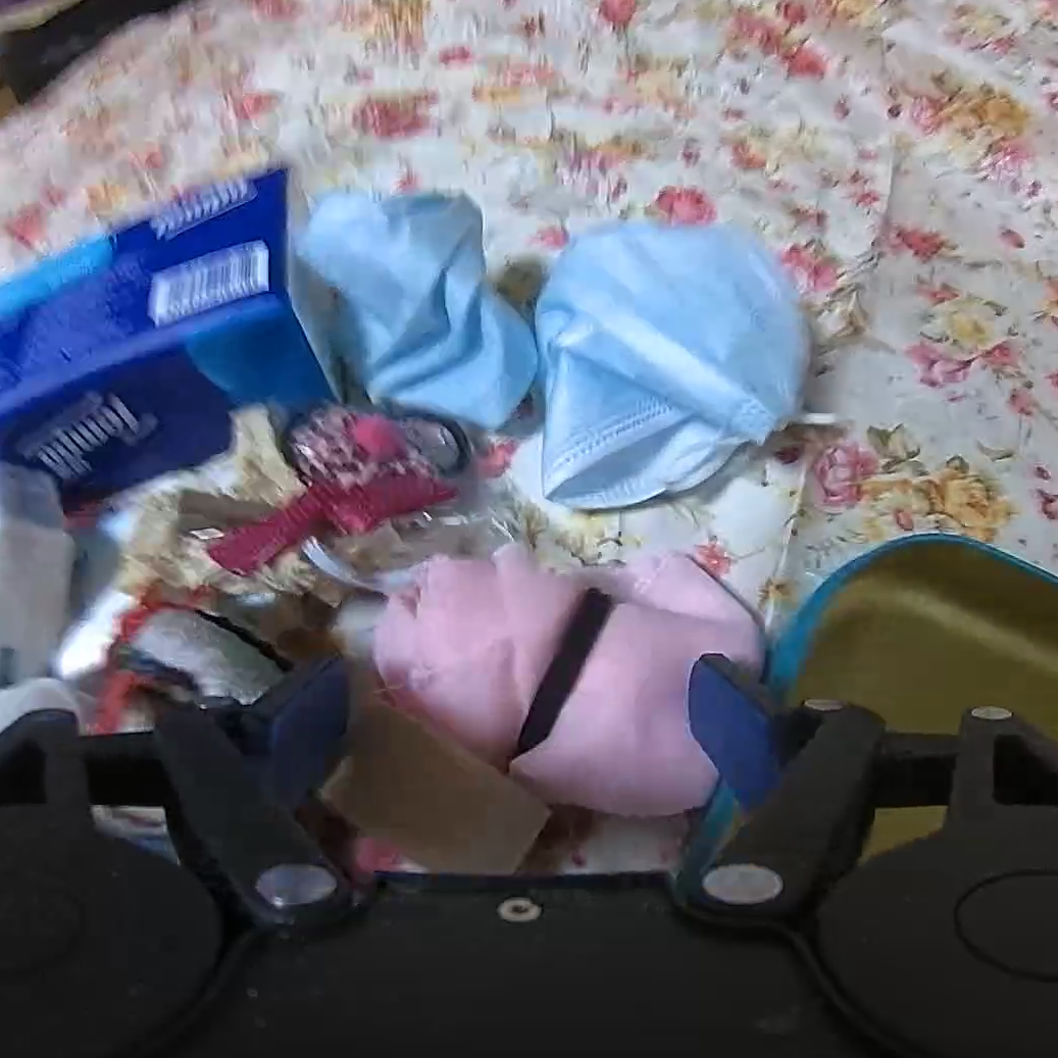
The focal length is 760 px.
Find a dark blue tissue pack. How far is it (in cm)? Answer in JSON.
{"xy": [104, 368], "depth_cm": 20.6}
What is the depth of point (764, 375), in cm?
19.1
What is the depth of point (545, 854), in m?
0.169
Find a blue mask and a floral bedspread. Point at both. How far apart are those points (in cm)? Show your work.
Blue mask: at (670, 336), depth: about 19.8 cm
Floral bedspread: at (1027, 170), depth: about 29.8 cm
Gap across the image: about 24.4 cm
Depth gap = 29.8 - 19.8 = 10.0 cm
Straight-line distance = sqrt(gap across the image^2 + depth gap^2) = sqrt(24.4^2 + 10.0^2) = 26.4 cm
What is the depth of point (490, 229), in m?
0.300
